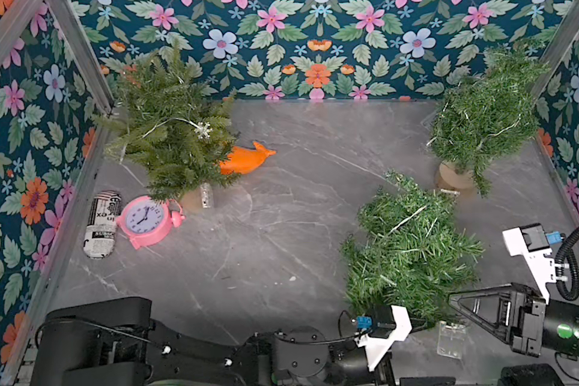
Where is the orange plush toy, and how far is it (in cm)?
(241, 159), 106.0 cm
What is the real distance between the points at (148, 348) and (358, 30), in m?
0.870
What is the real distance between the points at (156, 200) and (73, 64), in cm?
51.9
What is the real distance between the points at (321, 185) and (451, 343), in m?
0.427
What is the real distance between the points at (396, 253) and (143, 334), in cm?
34.3
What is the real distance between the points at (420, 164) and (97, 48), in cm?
86.9
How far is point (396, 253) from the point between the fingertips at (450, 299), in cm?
9.0
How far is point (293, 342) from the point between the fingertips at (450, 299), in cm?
20.7
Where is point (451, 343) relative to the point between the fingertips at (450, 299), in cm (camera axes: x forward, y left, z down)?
27.2, -10.0, 18.0
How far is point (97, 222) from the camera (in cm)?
95.3
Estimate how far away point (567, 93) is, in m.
1.098
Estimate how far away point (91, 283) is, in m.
0.913
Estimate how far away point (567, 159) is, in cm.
110.4
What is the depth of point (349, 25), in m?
1.081
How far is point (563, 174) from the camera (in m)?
1.124
